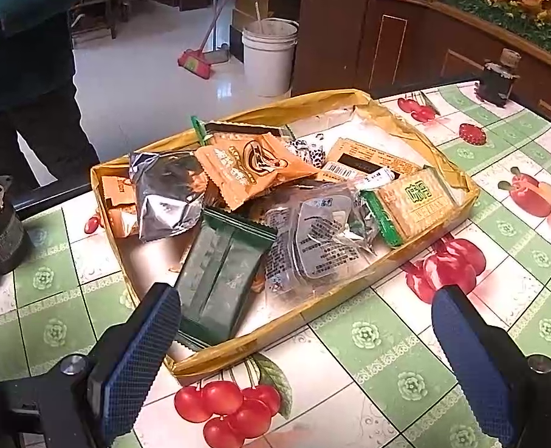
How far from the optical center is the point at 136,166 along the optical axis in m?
0.282

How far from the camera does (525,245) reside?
307 mm

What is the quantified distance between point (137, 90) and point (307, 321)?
2.142 metres

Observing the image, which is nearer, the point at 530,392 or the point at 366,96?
the point at 530,392

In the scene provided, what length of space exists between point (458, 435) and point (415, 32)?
1.485 metres

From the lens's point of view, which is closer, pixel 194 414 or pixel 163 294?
pixel 163 294

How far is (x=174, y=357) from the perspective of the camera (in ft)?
0.744

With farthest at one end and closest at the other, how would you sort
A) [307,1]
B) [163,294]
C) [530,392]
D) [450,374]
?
[307,1] → [450,374] → [163,294] → [530,392]

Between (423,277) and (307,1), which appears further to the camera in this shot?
(307,1)

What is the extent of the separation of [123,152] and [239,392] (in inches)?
62.95

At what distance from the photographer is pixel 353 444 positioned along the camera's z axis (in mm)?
194

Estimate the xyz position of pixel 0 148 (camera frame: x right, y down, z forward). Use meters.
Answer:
(-0.748, -0.179, 0.796)

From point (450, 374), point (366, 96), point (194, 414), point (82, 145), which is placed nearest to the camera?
point (194, 414)

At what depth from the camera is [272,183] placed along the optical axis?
0.277 metres

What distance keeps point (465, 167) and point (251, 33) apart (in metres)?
1.754

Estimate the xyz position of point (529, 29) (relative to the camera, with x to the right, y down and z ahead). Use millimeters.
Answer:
(864, -649, 931)

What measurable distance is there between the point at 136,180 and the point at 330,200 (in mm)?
148

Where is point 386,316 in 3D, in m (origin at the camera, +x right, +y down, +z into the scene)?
(0.079, 0.068, 0.258)

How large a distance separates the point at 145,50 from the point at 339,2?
169.7 cm

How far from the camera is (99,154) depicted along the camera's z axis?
5.194 ft

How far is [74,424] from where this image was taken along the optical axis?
56 millimetres

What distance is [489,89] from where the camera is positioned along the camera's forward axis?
1.684 feet

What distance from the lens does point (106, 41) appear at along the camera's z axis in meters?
2.614
